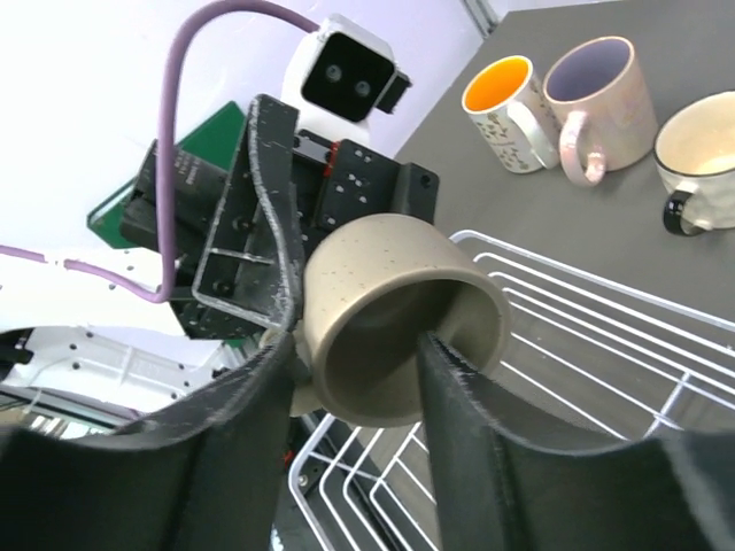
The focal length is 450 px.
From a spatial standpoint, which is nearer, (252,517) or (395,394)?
(252,517)

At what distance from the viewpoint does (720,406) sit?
0.342 meters

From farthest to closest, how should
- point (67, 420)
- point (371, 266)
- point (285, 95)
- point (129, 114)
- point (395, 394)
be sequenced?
point (67, 420), point (129, 114), point (285, 95), point (395, 394), point (371, 266)

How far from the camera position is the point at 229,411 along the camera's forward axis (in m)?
0.081

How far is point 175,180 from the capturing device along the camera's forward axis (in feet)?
0.859

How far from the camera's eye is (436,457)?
11.3 centimetres

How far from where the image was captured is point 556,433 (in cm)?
7.0

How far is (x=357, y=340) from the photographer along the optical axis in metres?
0.171

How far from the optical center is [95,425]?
0.738 meters

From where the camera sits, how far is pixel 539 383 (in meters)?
0.440

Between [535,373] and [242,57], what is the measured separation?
2.024ft

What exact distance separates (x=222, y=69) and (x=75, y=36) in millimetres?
190

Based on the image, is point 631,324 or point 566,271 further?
point 566,271

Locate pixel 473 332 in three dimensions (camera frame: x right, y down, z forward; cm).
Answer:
(3.7, 1.8, 15.7)

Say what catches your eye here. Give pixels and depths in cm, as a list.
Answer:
- cup [391, 310]: 17.7 cm
- rack [574, 333]: 43.9 cm

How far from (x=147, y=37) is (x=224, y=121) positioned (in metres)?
0.146

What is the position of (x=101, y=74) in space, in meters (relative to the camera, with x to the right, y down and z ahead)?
(-0.369, -0.285, 0.618)

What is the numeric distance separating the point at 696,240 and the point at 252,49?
2.115 feet
